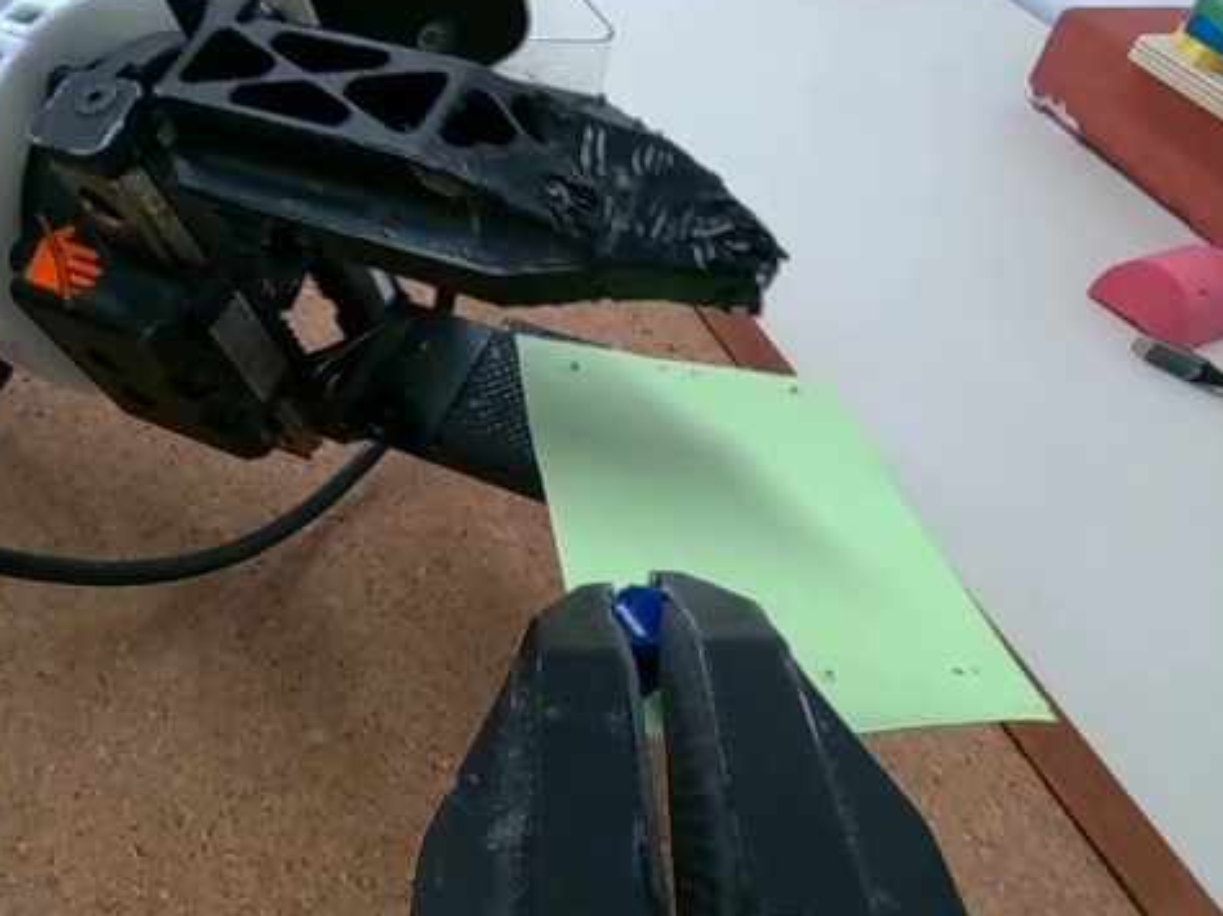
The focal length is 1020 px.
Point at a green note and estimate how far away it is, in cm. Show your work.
Location: (757, 535)
Edge pixels: (528, 404), (999, 637)
Size in the image = sqrt((999 - 528)**2 + (637 - 404)**2) = 525 px
True size ~ 7.8 cm
Distance from the camera = focal length * true size / size in the image = 1020 * 7.8 / 525 = 15.2 cm
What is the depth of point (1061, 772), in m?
0.243
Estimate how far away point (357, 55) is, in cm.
13.2
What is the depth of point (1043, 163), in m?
0.487
